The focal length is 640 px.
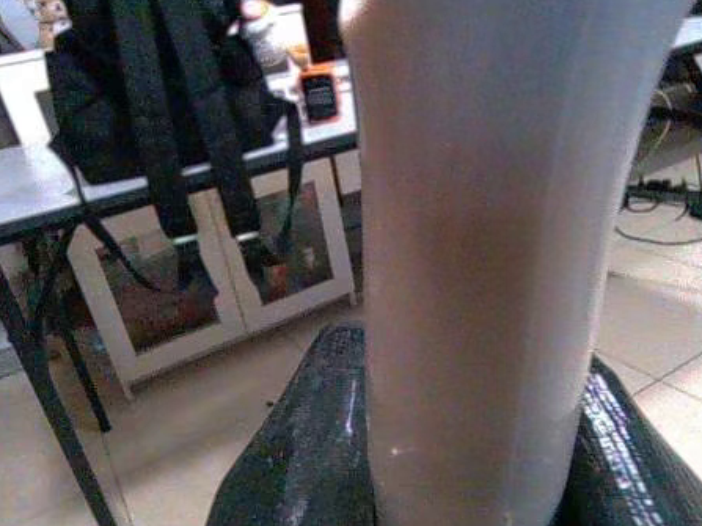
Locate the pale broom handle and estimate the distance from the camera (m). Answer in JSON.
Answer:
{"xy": [481, 231], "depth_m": 0.051}

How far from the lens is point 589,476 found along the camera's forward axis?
60mm

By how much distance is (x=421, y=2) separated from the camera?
45 millimetres

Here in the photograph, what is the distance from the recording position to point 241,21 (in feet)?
2.747

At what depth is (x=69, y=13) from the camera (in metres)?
0.759

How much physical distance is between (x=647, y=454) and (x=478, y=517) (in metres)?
0.023

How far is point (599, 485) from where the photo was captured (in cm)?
5.9

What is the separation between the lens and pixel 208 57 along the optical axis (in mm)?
729

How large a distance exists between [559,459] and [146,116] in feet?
2.401

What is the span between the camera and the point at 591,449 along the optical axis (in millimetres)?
62

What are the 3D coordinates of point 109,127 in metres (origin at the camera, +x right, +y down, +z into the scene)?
(-0.291, -0.162, 0.802)

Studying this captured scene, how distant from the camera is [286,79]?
37.97 inches

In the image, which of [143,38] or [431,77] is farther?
[143,38]

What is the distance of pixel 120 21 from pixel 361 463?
73.2cm

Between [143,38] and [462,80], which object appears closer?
[462,80]

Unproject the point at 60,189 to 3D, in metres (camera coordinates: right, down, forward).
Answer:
(-0.388, -0.098, 0.890)
